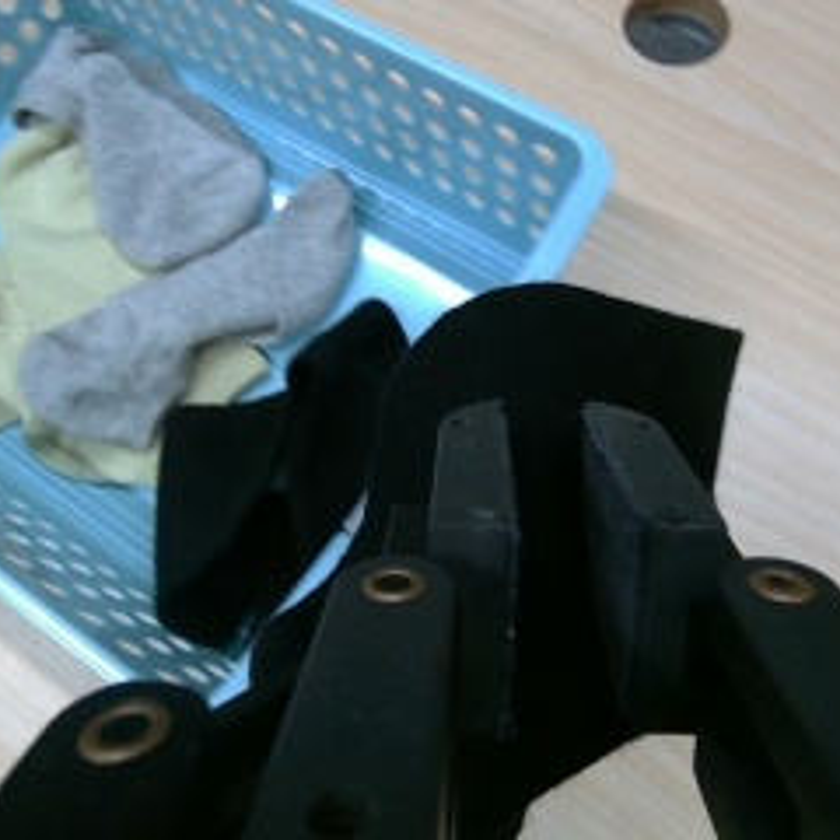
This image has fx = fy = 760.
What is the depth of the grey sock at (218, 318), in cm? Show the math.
Physical span ~ 13.5 cm
Endpoints: (44, 418), (354, 241)
Span in the image = sqrt((354 - 44)**2 + (418 - 241)**2) = 357 px
Distance = focal length * physical span / span in the image = 760 * 13.5 / 357 = 28.7 cm
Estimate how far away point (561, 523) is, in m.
0.117
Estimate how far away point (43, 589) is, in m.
0.213
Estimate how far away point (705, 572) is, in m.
0.076
